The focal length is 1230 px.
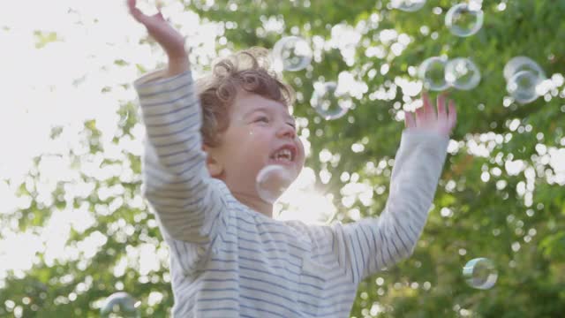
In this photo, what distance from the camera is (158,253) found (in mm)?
11352

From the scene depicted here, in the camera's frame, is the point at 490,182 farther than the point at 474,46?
Yes

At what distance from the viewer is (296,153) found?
292 centimetres

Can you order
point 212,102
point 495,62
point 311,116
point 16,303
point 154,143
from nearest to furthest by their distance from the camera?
point 154,143, point 212,102, point 495,62, point 16,303, point 311,116

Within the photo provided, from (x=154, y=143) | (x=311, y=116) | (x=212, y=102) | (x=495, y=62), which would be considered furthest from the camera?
(x=311, y=116)

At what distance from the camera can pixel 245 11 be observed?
36.3 feet

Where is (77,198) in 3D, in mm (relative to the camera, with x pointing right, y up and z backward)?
(-1897, -363, -11359)

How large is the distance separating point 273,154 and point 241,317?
441 millimetres

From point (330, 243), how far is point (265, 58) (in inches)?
28.5

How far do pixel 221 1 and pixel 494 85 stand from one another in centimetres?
383

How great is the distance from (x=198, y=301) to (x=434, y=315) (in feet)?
20.4

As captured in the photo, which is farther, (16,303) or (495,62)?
(16,303)

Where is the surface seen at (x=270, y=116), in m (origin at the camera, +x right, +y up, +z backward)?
(-0.03, 0.10, -2.98)

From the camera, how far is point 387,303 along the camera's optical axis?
924 centimetres

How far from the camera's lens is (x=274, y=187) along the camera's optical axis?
2.81m

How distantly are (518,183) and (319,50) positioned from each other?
2.52 m

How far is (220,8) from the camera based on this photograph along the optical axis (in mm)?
11078

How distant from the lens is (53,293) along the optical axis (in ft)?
33.1

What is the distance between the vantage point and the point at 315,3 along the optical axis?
1049cm

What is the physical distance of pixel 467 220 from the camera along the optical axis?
10.4 m

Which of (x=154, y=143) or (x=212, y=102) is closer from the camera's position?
(x=154, y=143)

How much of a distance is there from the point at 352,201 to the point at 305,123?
1.09m

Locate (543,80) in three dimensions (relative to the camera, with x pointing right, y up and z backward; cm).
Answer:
(104, 31, -489)
